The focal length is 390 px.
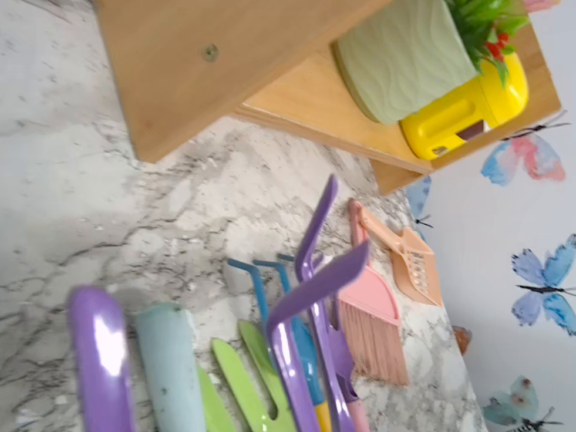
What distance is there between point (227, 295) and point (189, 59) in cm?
13.5

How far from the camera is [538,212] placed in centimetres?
57.4

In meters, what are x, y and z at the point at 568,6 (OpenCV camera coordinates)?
(0.381, -0.262, 0.552)

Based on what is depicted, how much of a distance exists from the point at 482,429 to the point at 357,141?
472mm

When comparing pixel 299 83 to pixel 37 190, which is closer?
pixel 37 190

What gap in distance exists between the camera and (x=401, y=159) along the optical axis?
16.64 inches

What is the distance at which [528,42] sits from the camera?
17.46 inches

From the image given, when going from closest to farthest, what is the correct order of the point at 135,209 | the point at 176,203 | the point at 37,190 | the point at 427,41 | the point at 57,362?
the point at 57,362, the point at 37,190, the point at 135,209, the point at 176,203, the point at 427,41

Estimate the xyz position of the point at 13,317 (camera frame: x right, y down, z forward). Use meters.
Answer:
(-0.116, 0.041, 0.172)

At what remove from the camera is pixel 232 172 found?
12.50 inches

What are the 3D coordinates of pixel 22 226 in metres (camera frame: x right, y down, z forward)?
(-0.120, 0.006, 0.189)

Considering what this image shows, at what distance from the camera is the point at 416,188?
0.68 meters

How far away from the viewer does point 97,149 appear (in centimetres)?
23.4

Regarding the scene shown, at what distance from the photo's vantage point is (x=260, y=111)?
243 millimetres

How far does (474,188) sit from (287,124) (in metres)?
0.47

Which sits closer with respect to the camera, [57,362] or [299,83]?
[57,362]

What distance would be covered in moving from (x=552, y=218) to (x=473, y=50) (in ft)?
1.20

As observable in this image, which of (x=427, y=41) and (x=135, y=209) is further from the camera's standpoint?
(x=427, y=41)

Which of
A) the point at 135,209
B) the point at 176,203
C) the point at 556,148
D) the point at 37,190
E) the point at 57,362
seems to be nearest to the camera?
the point at 57,362

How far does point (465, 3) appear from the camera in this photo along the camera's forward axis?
300 mm

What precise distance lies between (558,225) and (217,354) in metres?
0.55

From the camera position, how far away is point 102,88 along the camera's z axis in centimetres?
25.4

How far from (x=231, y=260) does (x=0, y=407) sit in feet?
0.47
